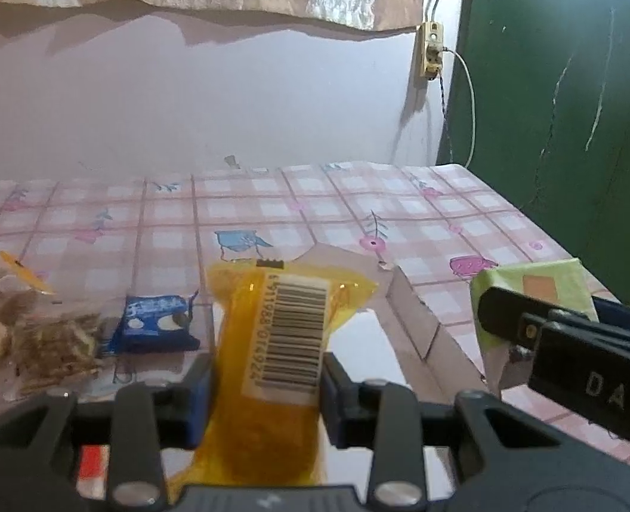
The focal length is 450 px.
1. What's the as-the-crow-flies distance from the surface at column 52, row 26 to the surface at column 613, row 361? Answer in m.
Around 1.097m.
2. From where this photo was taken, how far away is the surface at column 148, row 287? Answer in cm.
Roughly 38.8cm.
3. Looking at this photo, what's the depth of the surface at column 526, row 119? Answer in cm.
Somewhere near 90.4cm.
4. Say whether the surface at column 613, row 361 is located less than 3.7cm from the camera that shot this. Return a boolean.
false
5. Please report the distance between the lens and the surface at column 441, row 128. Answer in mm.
It's roughly 1255mm from the lens.
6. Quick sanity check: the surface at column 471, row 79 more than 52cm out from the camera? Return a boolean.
true
